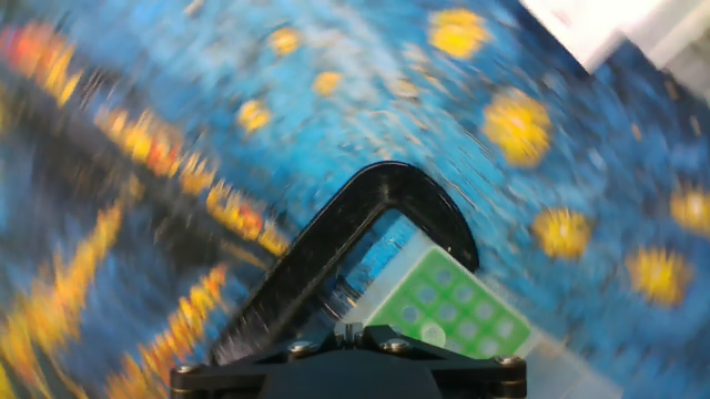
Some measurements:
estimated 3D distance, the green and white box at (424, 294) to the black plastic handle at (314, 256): 0.152 metres
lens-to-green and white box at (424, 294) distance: 0.333 metres
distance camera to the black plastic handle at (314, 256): 0.459 metres
